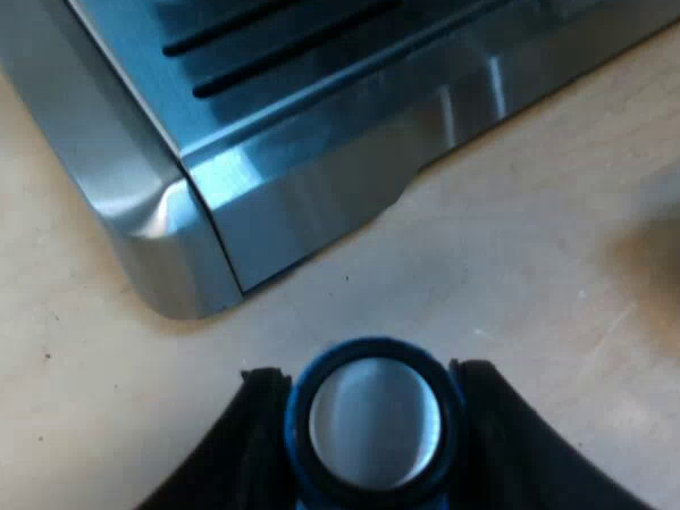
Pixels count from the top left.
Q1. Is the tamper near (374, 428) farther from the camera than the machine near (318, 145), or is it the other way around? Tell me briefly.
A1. the machine

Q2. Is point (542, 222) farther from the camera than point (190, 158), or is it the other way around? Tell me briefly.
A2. point (542, 222)

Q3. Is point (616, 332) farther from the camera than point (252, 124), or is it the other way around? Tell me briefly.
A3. point (616, 332)

